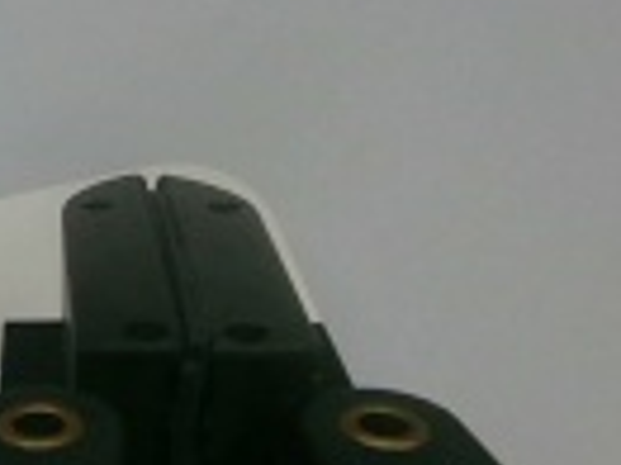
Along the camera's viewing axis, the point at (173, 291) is 9.4 centimeters out.
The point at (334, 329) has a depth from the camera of 20.2 centimeters.
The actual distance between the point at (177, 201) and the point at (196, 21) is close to 13.0 centimeters.
